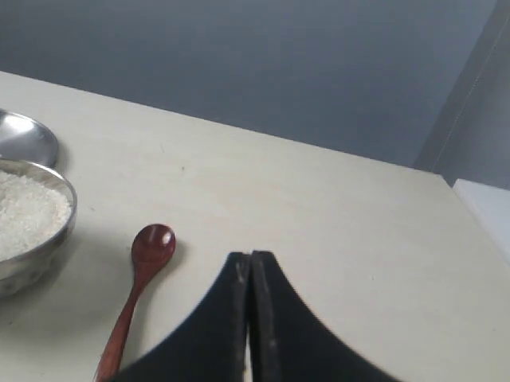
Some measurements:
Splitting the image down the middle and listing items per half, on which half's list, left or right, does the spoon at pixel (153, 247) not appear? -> right
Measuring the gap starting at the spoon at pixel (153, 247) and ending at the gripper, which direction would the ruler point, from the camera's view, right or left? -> right
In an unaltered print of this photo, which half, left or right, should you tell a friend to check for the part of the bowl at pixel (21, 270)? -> left
